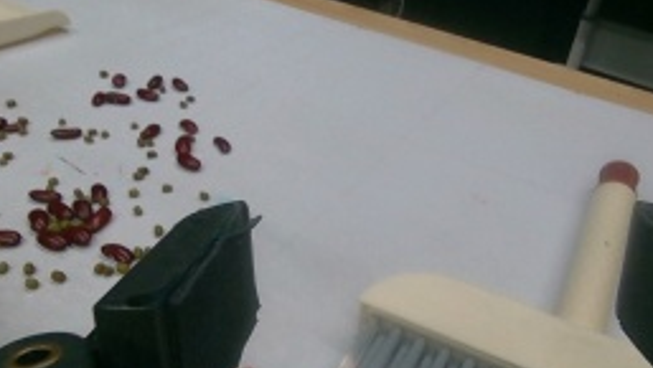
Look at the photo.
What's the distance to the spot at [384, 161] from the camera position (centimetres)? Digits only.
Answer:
32.6
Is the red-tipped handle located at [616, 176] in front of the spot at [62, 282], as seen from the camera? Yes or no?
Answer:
No
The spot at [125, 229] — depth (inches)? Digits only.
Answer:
10.6
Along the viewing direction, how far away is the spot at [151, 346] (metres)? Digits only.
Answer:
0.066
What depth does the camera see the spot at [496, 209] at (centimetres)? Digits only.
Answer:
29.2
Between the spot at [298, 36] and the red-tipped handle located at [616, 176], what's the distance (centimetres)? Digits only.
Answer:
28.5
